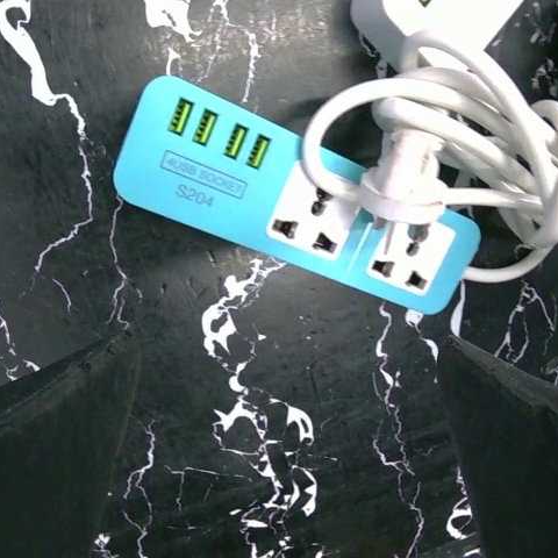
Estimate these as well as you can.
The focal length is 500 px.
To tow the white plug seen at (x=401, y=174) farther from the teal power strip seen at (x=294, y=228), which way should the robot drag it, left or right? right
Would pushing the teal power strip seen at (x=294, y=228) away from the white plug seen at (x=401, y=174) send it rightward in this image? no
